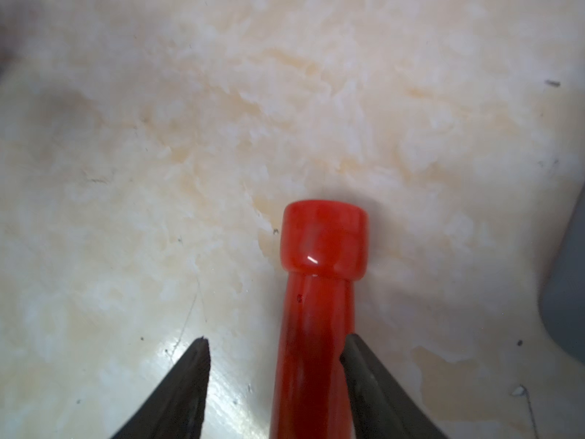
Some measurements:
Out of the spot at pixel (154, 74) and the spot at pixel (526, 331), which is closer in?
Answer: The spot at pixel (526, 331)
From this vantage point, how far off is the spot at pixel (366, 184)? Measure in meters.
Answer: About 0.165 m
How much distance separates the camera from the spot at pixel (452, 247)? Measure in meters.
Answer: About 0.151 m
Estimate the true distance between the spot at pixel (452, 247) and the spot at pixel (366, 184). Measure in meters.
Answer: About 0.060 m
Distance to the spot at pixel (44, 156) exceeds distance to the spot at pixel (304, 387) by how much? Measure in meters.
Answer: About 0.084 m
Any idea how far the spot at pixel (526, 331) is from the spot at pixel (473, 100)? Measure in meters.
Answer: About 0.137 m
